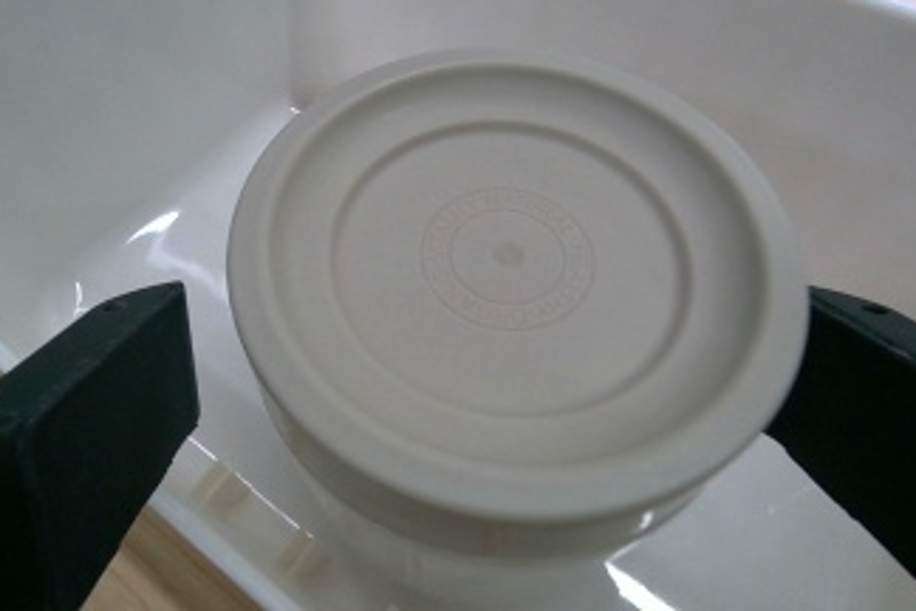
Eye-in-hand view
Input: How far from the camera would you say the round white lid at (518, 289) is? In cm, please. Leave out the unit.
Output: 8.6
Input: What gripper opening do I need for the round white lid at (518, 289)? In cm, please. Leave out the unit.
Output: 7.5
